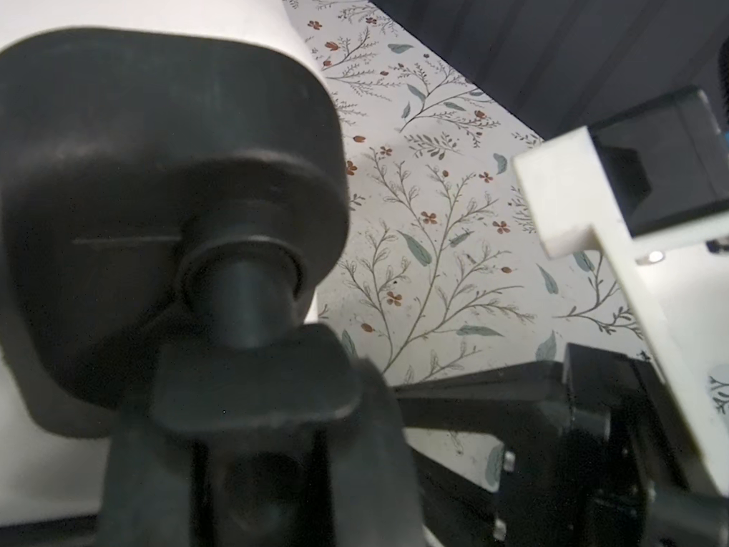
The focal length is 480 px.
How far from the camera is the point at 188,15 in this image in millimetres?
89

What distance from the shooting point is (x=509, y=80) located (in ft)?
1.967

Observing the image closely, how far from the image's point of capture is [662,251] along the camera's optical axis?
0.142 m

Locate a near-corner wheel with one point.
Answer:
(256, 390)

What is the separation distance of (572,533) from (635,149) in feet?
0.327

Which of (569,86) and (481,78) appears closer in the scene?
(569,86)

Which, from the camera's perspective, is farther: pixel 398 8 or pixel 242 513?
pixel 398 8

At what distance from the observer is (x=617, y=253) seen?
0.144m

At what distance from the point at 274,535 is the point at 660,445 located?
123mm

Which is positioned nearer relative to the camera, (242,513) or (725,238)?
(242,513)

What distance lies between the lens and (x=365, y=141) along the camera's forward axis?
44.8 centimetres

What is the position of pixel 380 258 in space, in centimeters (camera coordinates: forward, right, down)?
(37.8, 0.8, -1.1)

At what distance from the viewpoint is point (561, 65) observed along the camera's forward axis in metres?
0.553

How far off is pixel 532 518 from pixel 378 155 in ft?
1.082

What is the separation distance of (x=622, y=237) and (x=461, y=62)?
1.787ft

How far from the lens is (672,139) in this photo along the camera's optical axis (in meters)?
0.138

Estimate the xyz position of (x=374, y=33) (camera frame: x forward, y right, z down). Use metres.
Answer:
(0.553, 0.007, -0.258)

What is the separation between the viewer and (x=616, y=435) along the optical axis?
0.515 ft
